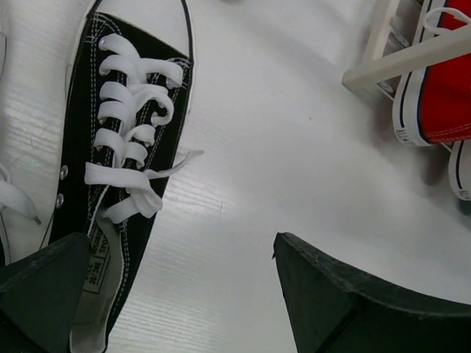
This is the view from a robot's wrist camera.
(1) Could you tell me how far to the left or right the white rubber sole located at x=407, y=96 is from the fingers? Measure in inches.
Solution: Right 8.3 in.
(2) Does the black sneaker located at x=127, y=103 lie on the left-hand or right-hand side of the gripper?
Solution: Left.
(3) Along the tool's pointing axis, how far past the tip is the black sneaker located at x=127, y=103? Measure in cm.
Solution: 7.9 cm.
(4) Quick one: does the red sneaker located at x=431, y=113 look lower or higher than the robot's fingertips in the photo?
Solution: Higher.
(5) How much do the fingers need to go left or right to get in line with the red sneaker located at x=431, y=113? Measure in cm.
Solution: Right 22.5 cm.
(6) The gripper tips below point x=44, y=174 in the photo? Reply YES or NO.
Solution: YES.
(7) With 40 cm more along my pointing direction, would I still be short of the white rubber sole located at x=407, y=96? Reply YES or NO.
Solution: NO.
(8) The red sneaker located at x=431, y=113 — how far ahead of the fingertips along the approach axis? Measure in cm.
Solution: 17.8 cm.
